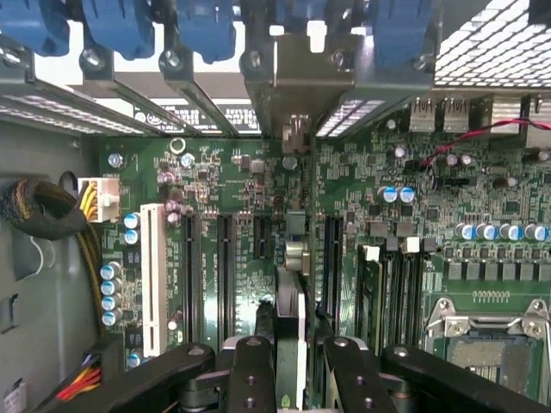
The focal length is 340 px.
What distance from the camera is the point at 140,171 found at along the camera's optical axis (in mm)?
194

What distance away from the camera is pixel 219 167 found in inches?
7.63

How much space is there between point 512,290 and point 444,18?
176 mm

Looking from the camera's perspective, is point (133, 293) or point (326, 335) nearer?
point (326, 335)

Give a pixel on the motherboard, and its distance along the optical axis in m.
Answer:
(448, 172), 0.193 m

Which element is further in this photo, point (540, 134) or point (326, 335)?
point (540, 134)

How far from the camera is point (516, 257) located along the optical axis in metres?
0.196

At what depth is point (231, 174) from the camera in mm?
194

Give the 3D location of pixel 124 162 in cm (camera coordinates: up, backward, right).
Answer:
(2.8, -19.3, -8.6)

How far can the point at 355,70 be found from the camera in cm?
8.3

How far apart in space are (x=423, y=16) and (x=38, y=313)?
7.46 inches

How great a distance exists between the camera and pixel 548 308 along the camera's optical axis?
19.9cm

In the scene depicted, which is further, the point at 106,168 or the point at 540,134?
the point at 106,168

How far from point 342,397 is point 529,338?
7.34 inches

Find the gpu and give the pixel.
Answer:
(292, 259)

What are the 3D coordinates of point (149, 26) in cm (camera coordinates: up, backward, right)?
(4.2, -7.7, -2.9)

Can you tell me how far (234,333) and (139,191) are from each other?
0.100 meters

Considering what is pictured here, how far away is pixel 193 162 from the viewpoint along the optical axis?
194 millimetres

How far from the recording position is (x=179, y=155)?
0.634ft
